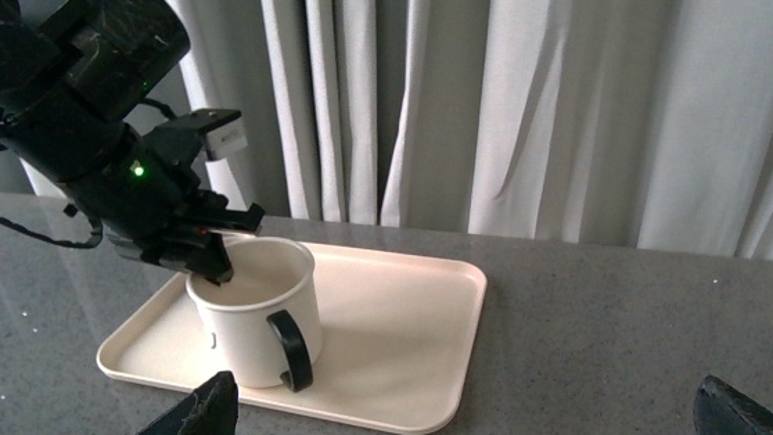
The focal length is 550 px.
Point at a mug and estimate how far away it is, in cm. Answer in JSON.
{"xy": [259, 316], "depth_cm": 38.3}
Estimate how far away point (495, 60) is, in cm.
50.7
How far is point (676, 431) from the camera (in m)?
0.394
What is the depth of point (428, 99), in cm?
56.5
